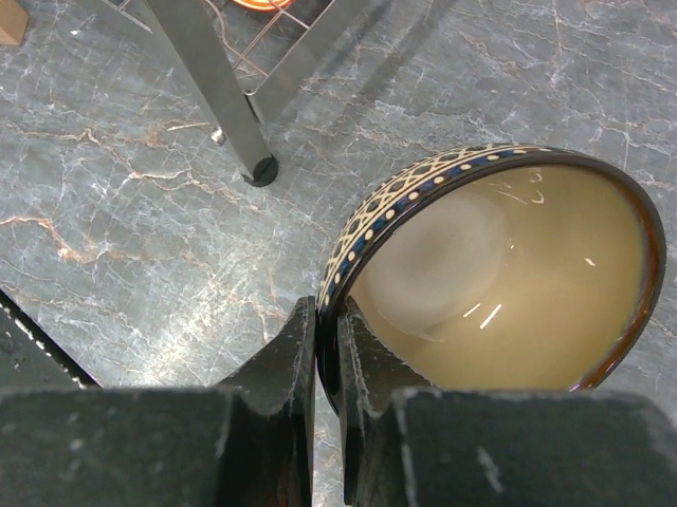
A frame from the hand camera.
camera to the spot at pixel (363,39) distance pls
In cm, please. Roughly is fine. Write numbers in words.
Thirty-one centimetres
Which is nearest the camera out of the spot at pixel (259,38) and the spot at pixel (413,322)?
The spot at pixel (413,322)
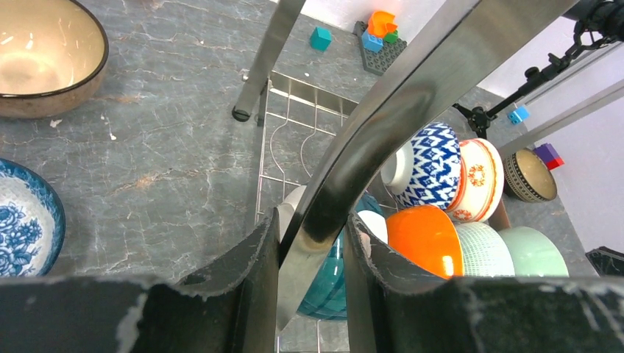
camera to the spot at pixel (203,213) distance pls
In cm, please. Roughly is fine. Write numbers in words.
Thirty-three centimetres
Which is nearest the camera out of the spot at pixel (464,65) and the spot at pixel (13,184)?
The spot at pixel (464,65)
